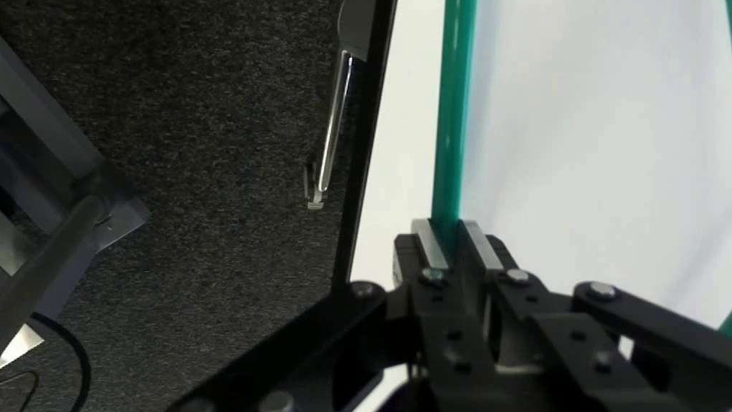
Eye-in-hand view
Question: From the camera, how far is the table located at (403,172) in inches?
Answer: About 7.9 inches.

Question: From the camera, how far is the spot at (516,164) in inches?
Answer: About 8.3 inches.

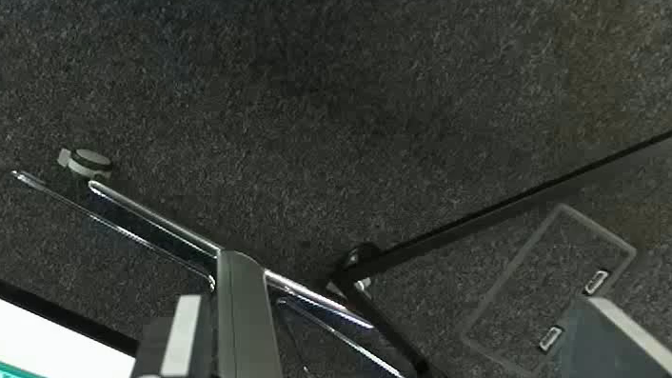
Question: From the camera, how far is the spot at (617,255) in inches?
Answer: About 56.6 inches.

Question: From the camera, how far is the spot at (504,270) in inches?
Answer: About 55.5 inches.

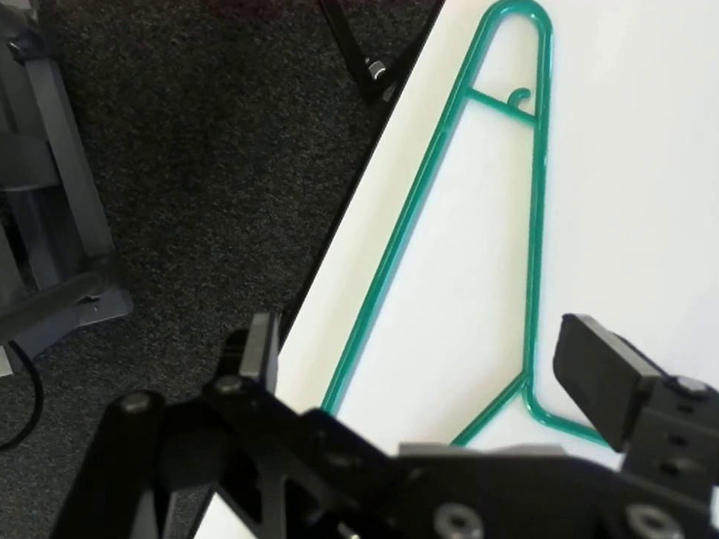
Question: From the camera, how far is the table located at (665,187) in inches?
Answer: About 13.9 inches.

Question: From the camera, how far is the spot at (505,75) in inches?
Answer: About 13.0 inches.

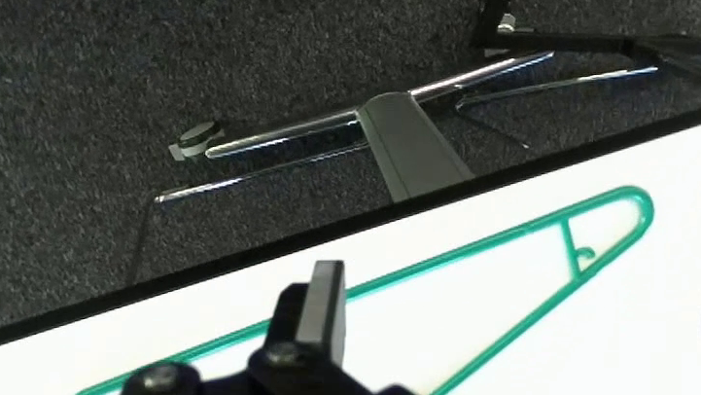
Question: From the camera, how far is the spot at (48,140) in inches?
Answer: About 46.1 inches.

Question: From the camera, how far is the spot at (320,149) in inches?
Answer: About 48.8 inches.

